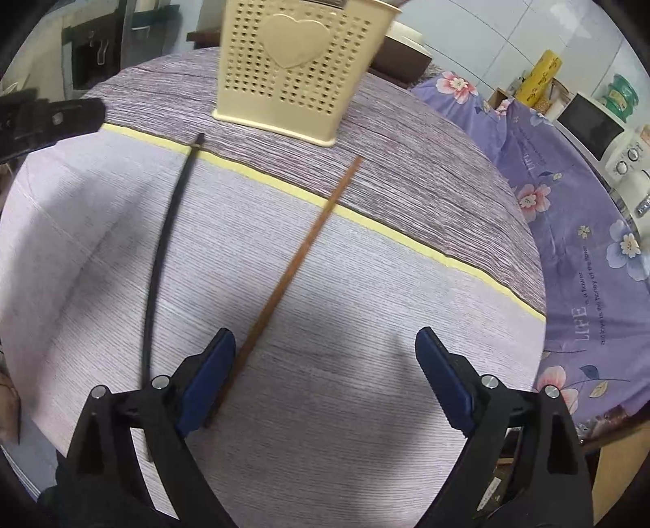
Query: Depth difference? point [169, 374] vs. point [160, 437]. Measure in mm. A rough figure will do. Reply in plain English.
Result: It's 52mm deeper.
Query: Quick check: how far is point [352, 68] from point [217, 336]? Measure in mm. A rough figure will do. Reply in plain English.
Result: That's roughly 212mm.
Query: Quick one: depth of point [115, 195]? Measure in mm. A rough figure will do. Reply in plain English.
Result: Close to 131mm.
